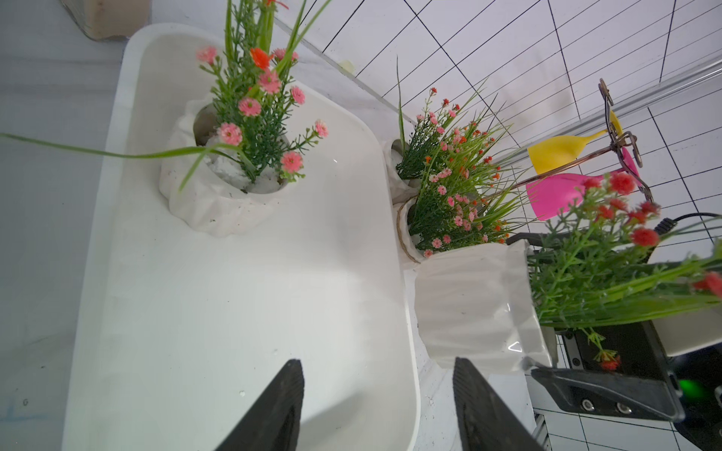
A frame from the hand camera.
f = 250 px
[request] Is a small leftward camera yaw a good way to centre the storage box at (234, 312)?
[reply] yes
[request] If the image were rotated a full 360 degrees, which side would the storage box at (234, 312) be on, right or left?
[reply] left
